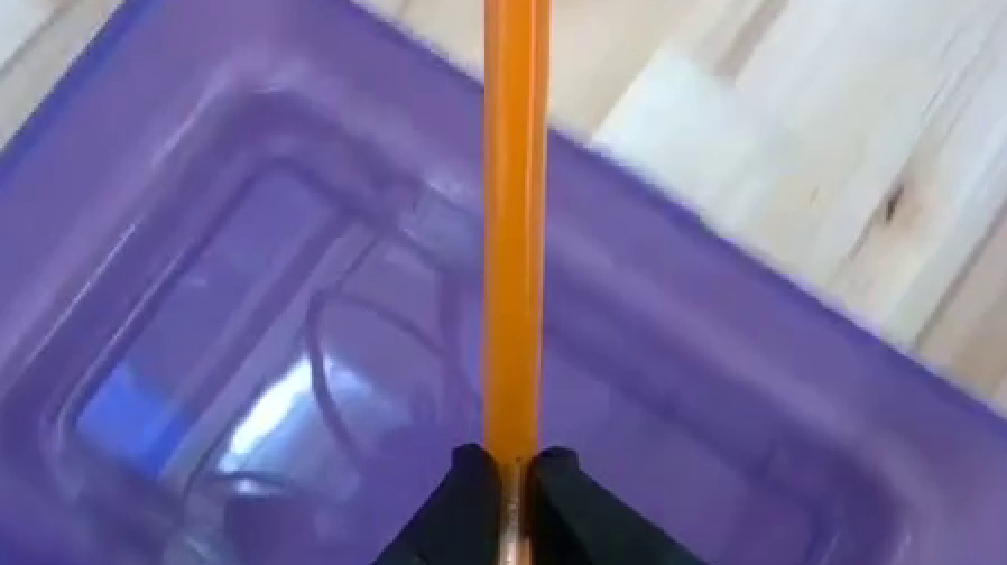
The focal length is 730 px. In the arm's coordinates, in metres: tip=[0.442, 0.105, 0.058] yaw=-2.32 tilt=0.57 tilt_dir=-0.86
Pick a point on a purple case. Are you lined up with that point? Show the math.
Purple case: at (142, 418)
Spot straight below the gripper: (481, 500)
Error right in the image ≈ -0.079 m
Error up in the image ≈ 0.018 m
Image right, in the arm's axes = (cos(yaw), sin(yaw)) = (cos(-2.32), sin(-2.32)) = (-0.681, -0.732)
Image up, in the arm's axes = (-sin(yaw), cos(yaw)) = (0.732, -0.681)
Move = error right · image right + error up · image up = -0.079 · (-0.681, -0.732) + 0.018 · (0.732, -0.681) = (0.067, 0.046) m
Goal = tip + move = (0.442, 0.105) + (0.067, 0.046) = (0.509, 0.151) m
Length of the move = √(0.067² + 0.046²) = 0.081 m
Lined up (within 0.02 m)? 0.081 ≥ 0.02, so no
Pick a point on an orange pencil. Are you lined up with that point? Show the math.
Orange pencil: at (521, 245)
Spot straight below the gripper: (481, 500)
Error right in the image ≈ -0.002 m
Error up in the image ≈ 0.029 m
Image right, in the arm's axes = (cos(yaw), sin(yaw)) = (cos(-2.32), sin(-2.32)) = (-0.681, -0.732)
Image up, in the arm's axes = (-sin(yaw), cos(yaw)) = (0.732, -0.681)
Move = error right · image right + error up · image up = -0.002 · (-0.681, -0.732) + 0.029 · (0.732, -0.681) = (0.023, -0.018) m
Goal = tip + move = (0.442, 0.105) + (0.023, -0.018) = (0.465, 0.087) m
Length of the move = √(0.023² + (-0.018)²) = 0.029 m
Lined up (within 0.02 m)? 0.029 ≥ 0.02, so no
